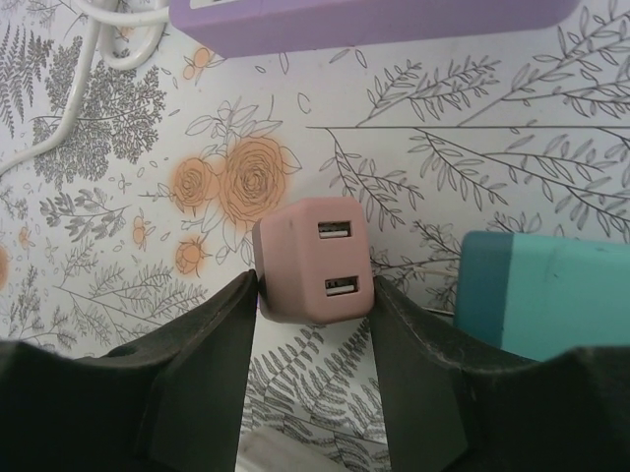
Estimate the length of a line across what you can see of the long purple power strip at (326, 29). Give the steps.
Real size ~ 14.5 cm
Endpoints: (178, 29), (539, 29)
Size in the image = 539 - 178 = 361 px
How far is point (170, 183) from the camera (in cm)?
21.6
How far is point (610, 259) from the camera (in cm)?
9.4
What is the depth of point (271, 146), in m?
0.181
